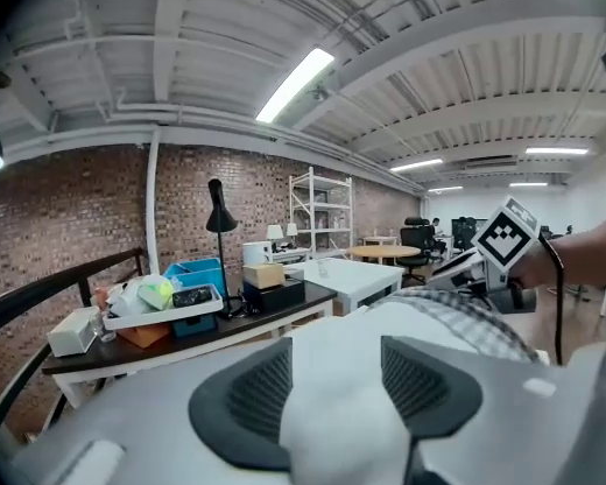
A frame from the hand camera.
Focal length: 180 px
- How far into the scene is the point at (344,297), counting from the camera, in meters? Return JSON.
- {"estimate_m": 0.785}
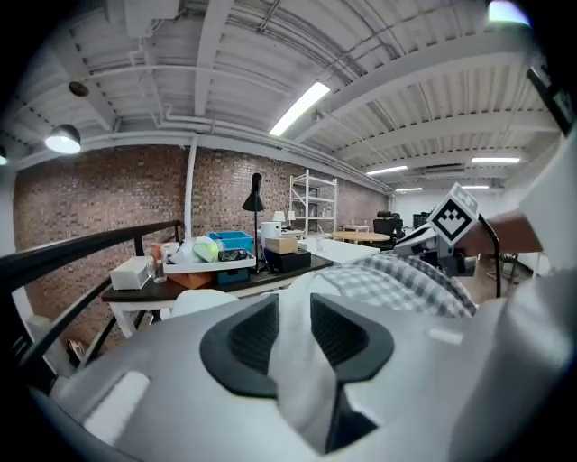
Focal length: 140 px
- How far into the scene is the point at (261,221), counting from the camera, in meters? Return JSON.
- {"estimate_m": 2.903}
